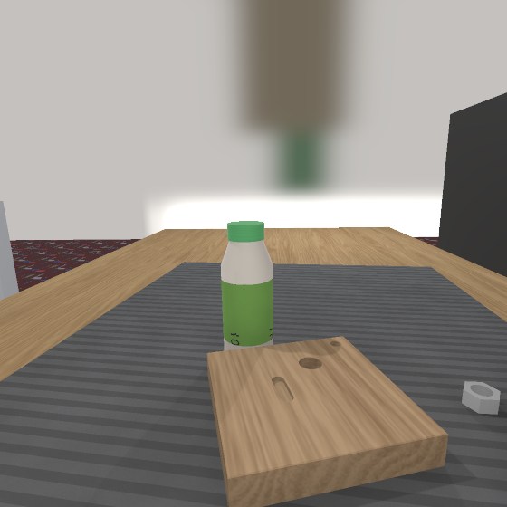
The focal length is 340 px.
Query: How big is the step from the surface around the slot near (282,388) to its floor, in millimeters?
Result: 3
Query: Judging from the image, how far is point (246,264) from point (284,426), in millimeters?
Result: 119
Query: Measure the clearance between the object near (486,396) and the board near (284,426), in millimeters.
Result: 47
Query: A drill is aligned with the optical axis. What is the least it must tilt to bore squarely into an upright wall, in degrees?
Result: 12
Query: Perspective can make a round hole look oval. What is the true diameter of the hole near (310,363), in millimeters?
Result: 16
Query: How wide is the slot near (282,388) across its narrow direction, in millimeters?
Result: 8
